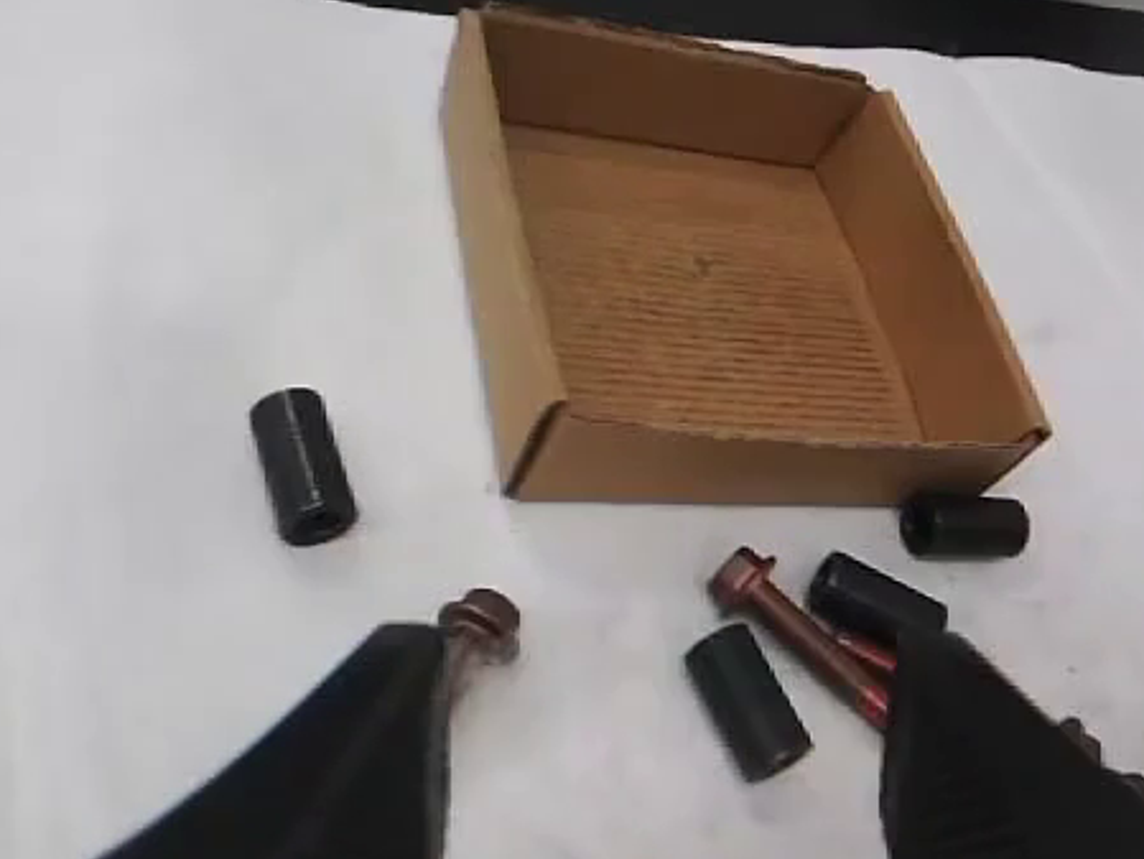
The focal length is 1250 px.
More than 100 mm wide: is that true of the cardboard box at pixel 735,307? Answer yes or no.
yes
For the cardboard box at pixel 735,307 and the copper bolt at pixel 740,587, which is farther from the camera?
the cardboard box
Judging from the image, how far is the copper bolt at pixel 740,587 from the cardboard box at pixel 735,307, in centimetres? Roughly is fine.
11 cm
